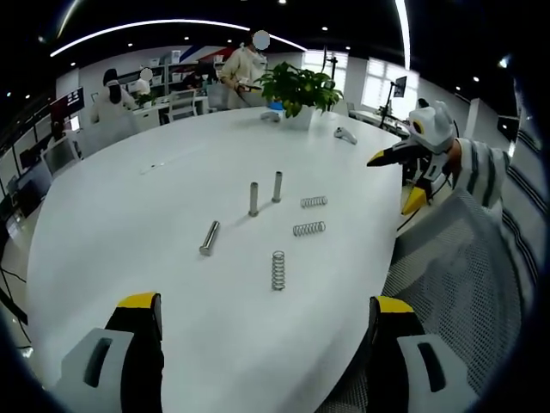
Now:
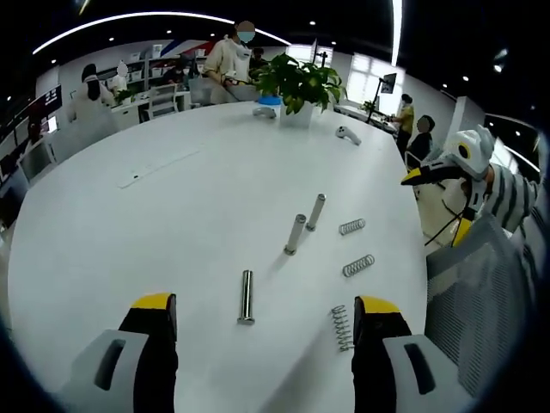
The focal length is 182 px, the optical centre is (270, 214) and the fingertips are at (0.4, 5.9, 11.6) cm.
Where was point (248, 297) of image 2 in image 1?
[212, 236]
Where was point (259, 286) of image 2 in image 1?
[222, 233]
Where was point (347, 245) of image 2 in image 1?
[305, 215]
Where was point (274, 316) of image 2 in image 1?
[227, 254]
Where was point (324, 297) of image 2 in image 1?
[271, 247]
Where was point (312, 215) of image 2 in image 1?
[275, 189]
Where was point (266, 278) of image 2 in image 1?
[228, 230]
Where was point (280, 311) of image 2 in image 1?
[233, 250]
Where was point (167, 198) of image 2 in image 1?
[173, 182]
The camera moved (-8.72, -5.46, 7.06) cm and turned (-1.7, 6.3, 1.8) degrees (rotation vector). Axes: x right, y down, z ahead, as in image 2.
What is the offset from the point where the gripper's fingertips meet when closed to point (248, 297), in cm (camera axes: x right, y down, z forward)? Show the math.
In image 1: (212, 236)
Lens distortion: too large to triangulate
Estimated depth ≈ 16.8 cm
Right of the camera ≈ -2.2 cm
Down from the camera ≈ 8.3 cm
From the fingertips = (right, down, depth) − fingertips = (-2.2, 8.3, 16.8) − (0.4, 5.9, 11.6) = (-2.6, 2.4, 5.2) cm
If I closed now, would that point be between the fingertips? no
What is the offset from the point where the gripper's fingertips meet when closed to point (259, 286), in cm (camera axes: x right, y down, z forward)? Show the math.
In image 1: (222, 233)
Lens distortion: small
With the camera's turn undone = (222, 233) rotated by (1.7, -6.3, -1.8) degrees = (201, 230)
Disparity in x = 201 − 259 = -58 px
Pixels from centre = 201 − 270 = -69 px
Depth = (focal length × move right − pixels from centre × move ahead) / disparity = (182 × (-8.72) − (-69) × 7.06) / (-58) = (-1587.04 − (-487.14)) / (-58) = -1099.9 / (-58) = 19.0 cm
Right of the camera ≈ -1.2 cm
Down from the camera ≈ 7.9 cm
From the fingertips = (right, down, depth) − fingertips = (-1.2, 7.9, 19.0) − (0.4, 5.9, 11.6) = (-1.6, 2.0, 7.4) cm
If I closed now, would that point be between the fingertips? no
